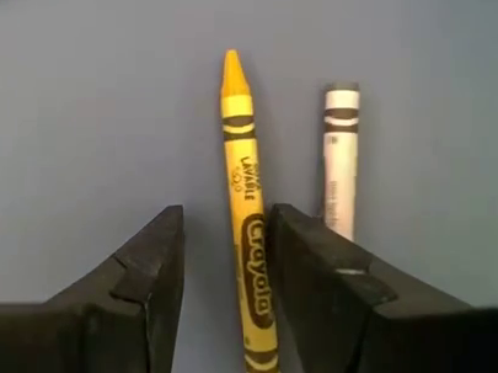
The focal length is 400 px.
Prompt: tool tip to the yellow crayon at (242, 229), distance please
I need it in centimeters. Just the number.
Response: 0.5

